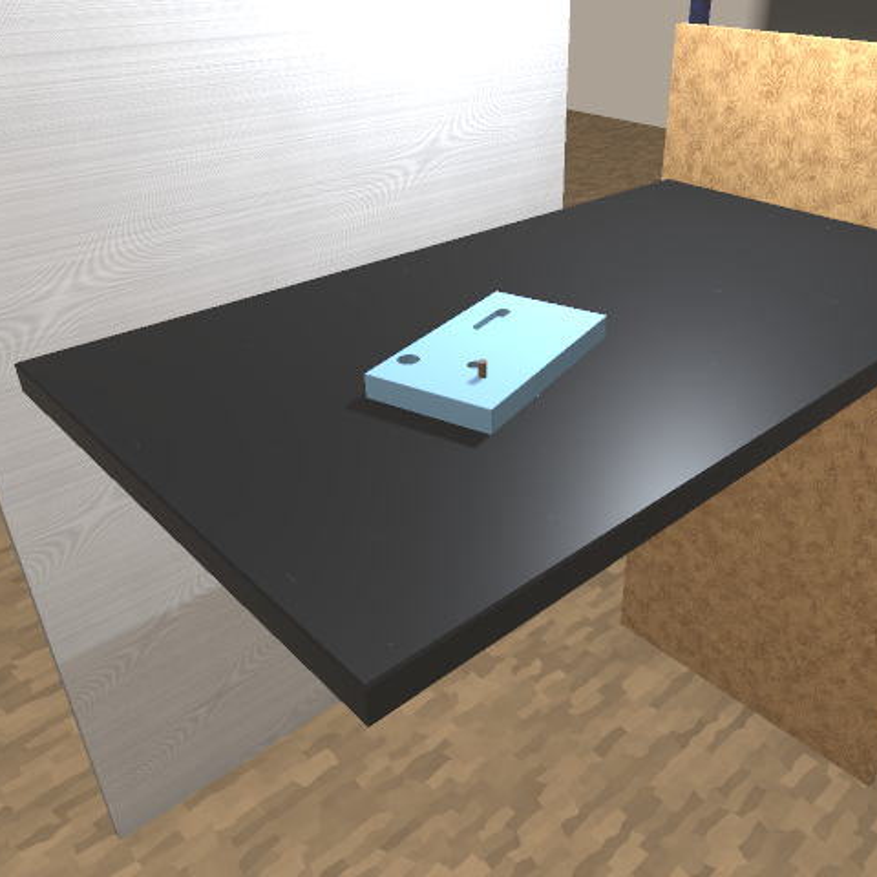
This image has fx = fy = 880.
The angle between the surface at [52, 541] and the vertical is 0°.
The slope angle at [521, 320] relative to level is 0°.
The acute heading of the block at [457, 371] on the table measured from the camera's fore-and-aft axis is 35°.
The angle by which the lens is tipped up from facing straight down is 59°.
